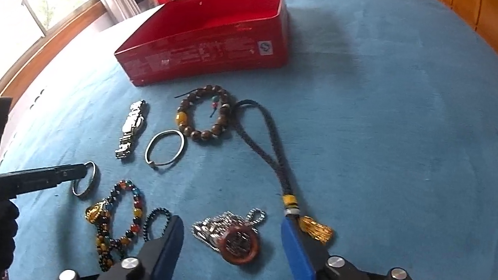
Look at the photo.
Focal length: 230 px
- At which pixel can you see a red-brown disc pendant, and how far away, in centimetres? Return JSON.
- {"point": [240, 241], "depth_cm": 15.5}
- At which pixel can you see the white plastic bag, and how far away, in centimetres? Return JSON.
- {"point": null, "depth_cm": null}
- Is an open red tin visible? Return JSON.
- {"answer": true}
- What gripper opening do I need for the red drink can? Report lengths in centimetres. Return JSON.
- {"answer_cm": null}
